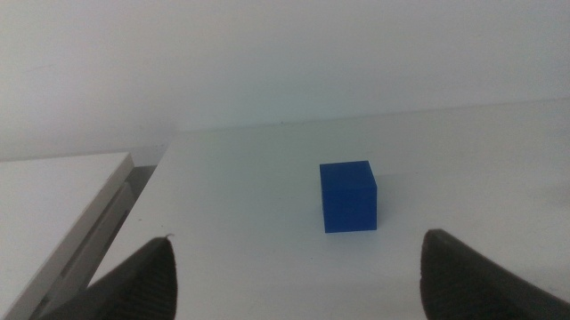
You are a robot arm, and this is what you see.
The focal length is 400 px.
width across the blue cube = 2.0 inches.
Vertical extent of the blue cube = 2.2 inches.
